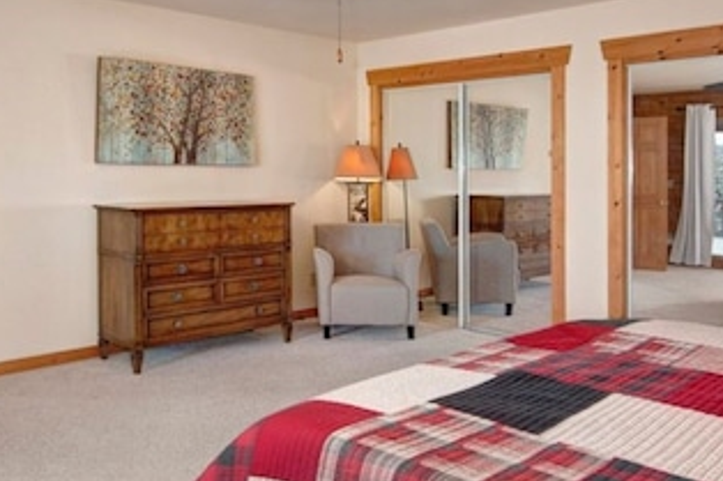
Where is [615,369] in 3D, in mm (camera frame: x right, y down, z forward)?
(685, 353, 2245)

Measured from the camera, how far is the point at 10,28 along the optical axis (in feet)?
15.9

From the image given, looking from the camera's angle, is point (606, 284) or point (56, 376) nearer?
point (56, 376)

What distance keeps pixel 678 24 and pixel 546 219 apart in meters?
1.63

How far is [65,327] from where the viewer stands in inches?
204

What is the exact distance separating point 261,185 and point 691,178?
124 inches

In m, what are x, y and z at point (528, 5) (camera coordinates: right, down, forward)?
(1.13, -1.61, 5.76)

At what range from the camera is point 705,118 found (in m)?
5.69

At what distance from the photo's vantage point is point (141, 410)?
412 centimetres

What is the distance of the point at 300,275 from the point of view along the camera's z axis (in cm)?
681

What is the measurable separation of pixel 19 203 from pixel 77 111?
727mm

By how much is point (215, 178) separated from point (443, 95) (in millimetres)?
2116

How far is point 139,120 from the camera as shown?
18.1 ft

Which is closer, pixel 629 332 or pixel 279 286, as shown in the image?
pixel 629 332

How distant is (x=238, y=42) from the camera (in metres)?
6.19

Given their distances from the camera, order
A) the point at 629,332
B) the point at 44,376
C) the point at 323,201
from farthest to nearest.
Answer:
the point at 323,201
the point at 44,376
the point at 629,332

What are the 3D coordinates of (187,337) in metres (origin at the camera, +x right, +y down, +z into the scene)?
(-1.15, 0.64, 5.23)

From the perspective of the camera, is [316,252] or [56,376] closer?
[56,376]

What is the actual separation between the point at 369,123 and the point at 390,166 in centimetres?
46

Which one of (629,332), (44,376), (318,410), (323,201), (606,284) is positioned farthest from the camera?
(323,201)

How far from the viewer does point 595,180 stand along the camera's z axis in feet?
19.1

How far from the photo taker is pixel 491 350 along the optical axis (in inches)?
96.2

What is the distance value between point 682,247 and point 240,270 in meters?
3.12
